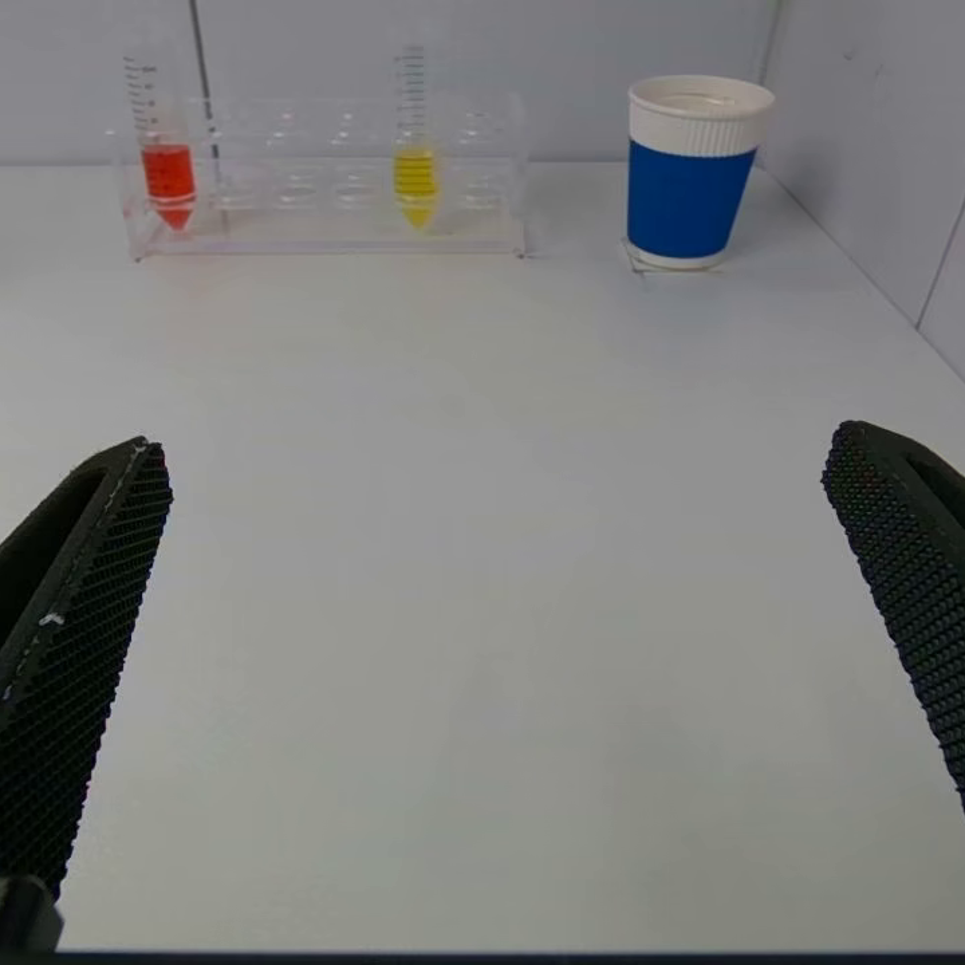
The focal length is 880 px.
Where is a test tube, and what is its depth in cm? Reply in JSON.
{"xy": [158, 122], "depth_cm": 48.5}
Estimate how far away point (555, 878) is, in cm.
22.3
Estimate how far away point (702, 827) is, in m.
0.234
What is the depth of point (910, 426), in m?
0.382
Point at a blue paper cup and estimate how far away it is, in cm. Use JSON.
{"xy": [700, 115], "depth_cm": 44.6}
